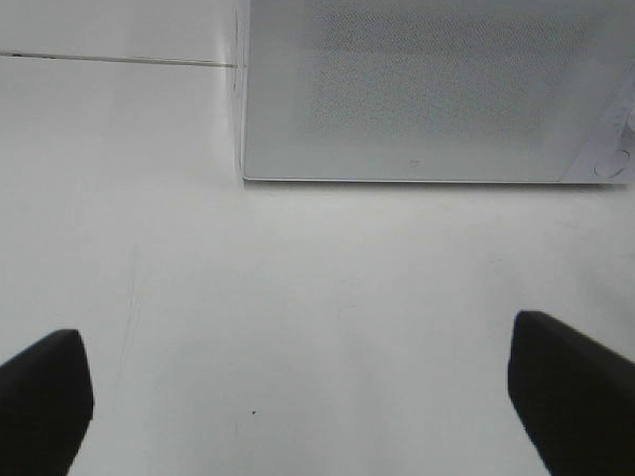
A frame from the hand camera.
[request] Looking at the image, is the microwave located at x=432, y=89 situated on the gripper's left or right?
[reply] right
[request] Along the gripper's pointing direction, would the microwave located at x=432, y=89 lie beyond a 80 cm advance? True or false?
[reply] false
